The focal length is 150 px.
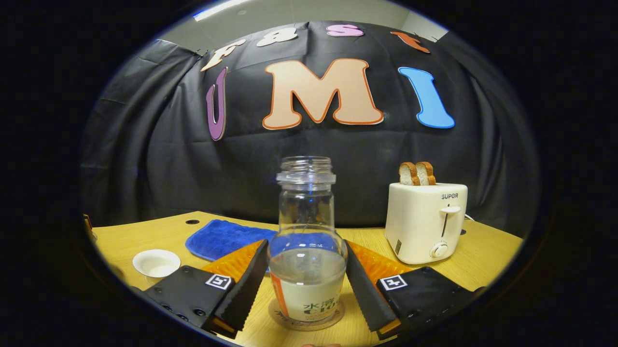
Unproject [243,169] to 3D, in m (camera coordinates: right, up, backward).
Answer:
(-0.228, 0.062, -0.464)

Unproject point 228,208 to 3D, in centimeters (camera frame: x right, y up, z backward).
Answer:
(-32.8, -10.7, -51.6)

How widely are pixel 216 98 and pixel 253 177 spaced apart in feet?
1.575

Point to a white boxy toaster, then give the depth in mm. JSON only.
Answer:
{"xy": [426, 221], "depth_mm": 183}

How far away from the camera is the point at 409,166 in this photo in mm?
271

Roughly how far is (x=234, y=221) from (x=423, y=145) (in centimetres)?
73.1

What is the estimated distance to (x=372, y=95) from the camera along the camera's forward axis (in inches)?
13.13

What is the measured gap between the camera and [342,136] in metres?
0.388

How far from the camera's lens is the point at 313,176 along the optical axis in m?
0.106

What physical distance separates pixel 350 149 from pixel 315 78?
11.93 inches

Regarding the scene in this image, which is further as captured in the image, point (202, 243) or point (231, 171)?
point (231, 171)

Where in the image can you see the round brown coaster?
[309,326]

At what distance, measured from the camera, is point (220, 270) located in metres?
0.071

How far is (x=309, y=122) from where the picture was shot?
39.3cm

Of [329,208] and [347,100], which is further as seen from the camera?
[347,100]

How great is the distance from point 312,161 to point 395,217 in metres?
0.304

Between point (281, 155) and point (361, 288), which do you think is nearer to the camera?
point (361, 288)

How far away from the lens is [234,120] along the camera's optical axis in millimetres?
423

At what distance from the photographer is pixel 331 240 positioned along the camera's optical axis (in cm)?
10.8
